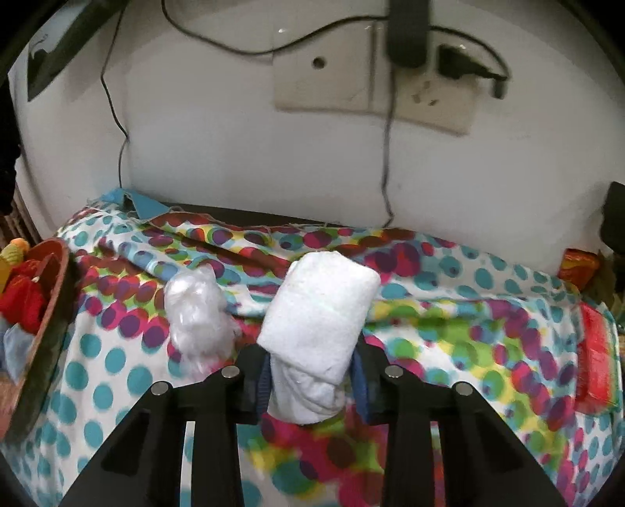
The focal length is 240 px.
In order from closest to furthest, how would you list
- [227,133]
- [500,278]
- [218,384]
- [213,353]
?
[218,384], [213,353], [500,278], [227,133]

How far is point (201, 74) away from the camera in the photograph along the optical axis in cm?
17.1

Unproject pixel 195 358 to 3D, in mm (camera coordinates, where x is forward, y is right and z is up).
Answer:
(133, -74, -60)

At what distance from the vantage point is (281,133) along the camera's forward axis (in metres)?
0.205

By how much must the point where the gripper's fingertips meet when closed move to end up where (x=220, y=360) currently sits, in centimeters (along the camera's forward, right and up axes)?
(1.1, -6.1, -2.6)

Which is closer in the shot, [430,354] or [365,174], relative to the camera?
[430,354]

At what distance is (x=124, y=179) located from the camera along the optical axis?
0.304 metres

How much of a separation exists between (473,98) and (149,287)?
1.076 feet

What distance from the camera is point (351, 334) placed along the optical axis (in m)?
0.097

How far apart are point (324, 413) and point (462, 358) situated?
0.111m

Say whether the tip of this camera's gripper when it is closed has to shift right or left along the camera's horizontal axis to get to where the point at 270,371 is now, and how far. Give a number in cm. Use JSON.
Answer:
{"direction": "left", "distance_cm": 1.9}

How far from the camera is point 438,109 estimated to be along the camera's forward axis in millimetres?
144

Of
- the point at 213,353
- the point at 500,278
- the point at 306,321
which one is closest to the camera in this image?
the point at 306,321

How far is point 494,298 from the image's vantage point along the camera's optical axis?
5.97 inches

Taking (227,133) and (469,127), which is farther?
(227,133)

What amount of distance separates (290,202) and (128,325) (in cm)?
20.4

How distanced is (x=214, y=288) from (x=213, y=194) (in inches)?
7.04

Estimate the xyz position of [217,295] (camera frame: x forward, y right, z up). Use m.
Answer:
(0.143, -0.059, -0.019)

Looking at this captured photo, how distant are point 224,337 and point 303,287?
0.071 meters

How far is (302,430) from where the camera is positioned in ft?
0.371

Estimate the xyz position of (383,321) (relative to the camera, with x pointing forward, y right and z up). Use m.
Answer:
(0.165, 0.052, -0.041)

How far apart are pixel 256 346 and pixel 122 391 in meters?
0.129

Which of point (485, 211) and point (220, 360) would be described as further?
point (485, 211)

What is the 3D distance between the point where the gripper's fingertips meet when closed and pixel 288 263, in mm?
86

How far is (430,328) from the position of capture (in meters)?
0.158

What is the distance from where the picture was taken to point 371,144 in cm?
18.9

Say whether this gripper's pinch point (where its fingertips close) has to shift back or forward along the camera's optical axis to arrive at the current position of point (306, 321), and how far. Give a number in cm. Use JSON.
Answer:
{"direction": "back", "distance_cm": 3.2}
